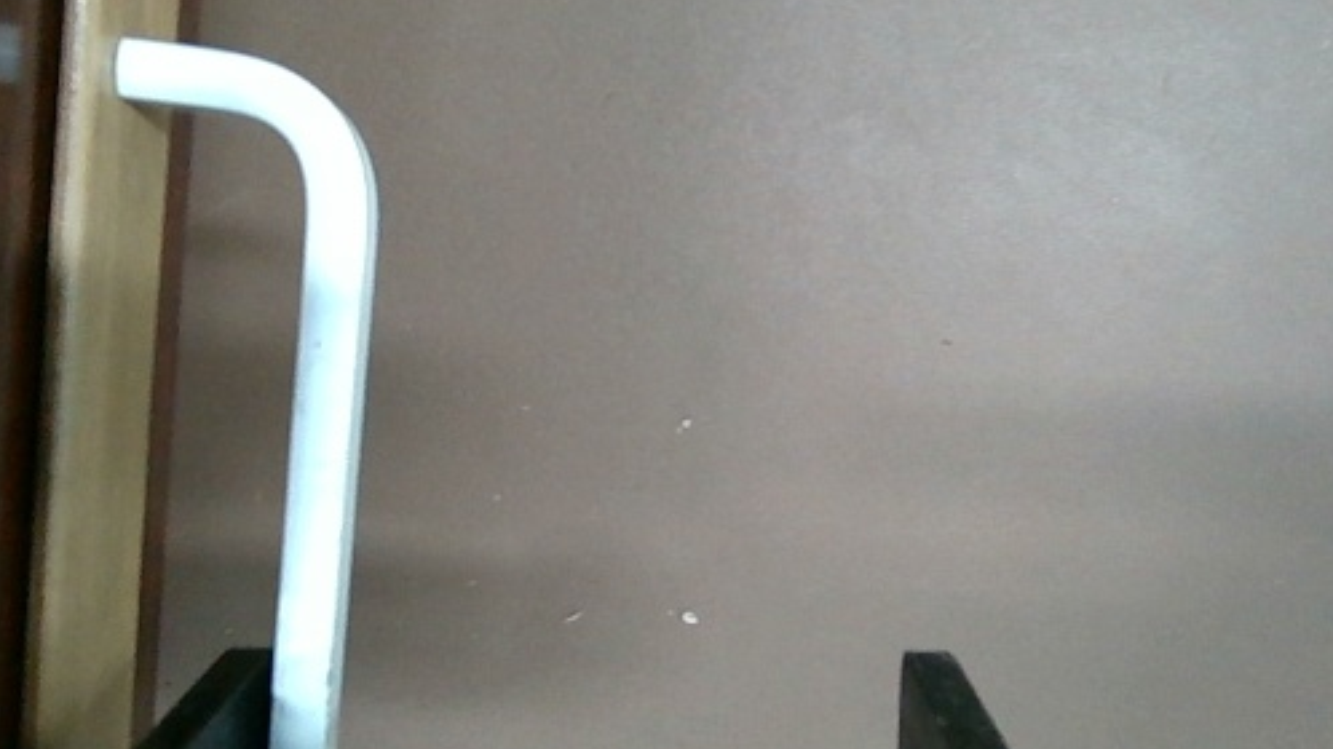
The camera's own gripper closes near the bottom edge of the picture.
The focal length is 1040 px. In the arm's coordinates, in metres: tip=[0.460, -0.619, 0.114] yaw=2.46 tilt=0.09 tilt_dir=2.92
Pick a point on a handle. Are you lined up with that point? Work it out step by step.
Handle: pixel (327, 482)
Spot straight below the gripper: (589, 535)
Gap right in the picture ≈ -0.032 m
Gap up in the picture ≈ 0.046 m
Picture right, in the arm's axes = (cos(yaw), sin(yaw)) = (cos(2.46), sin(2.46)) = (-0.777, 0.630)
Picture up, in the arm's axes = (-sin(yaw), cos(yaw)) = (-0.630, -0.777)
Move = gap right × picture right + gap up × picture up = -0.032 × (-0.777, 0.630) + 0.046 × (-0.630, -0.777) = (-0.004, -0.056) m
New position = tip + move = (0.460, -0.619) + (-0.004, -0.056) = (0.456, -0.675) m
Distance to move = √((-0.004)² + (-0.056)²) = 0.056 m
Lined up (within 0.02 m)? 0.056 ≥ 0.02, so no
